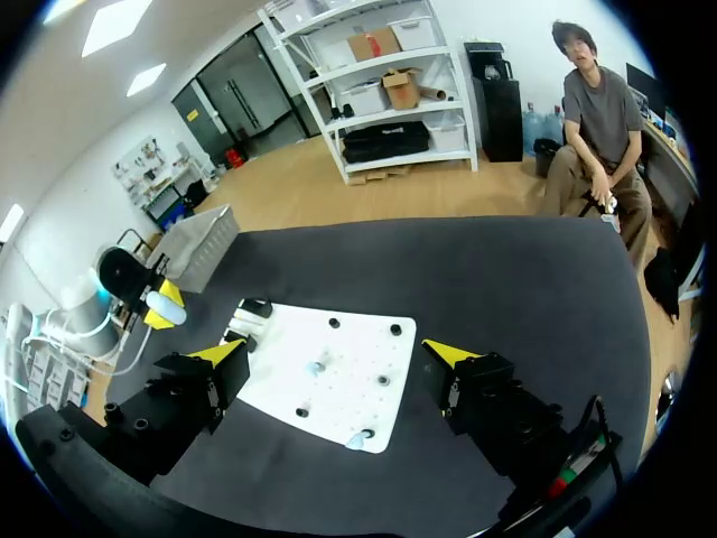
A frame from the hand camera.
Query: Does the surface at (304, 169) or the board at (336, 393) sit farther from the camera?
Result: My answer is the surface at (304, 169).
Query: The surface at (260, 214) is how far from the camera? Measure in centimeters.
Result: Close to 234.2 cm.
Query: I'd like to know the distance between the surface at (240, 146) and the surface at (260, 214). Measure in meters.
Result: Best guess: 2.428 m.
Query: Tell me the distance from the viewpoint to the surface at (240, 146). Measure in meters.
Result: Its depth is about 3.756 m.
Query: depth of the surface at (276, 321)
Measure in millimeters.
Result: 342 mm from the camera.
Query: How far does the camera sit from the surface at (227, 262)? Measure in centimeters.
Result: 52.0 cm or so.
